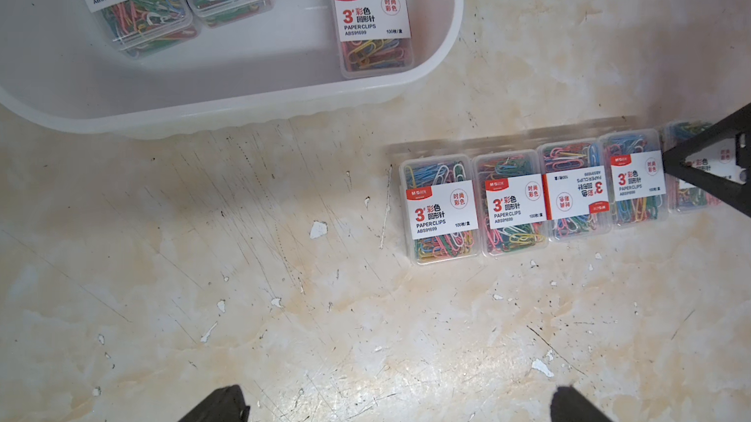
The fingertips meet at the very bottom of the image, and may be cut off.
tool tip to the white storage box seen at 219,106, in tool frame
a. 0.084 meters right, 0.062 meters down and 0.109 meters forward
b. 0.084 meters left, 0.062 meters up and 0.109 meters forward
c. 0.084 meters left, 0.062 meters down and 0.109 meters forward
d. 0.084 meters right, 0.062 meters up and 0.109 meters forward
b. 0.084 meters left, 0.062 meters up and 0.109 meters forward
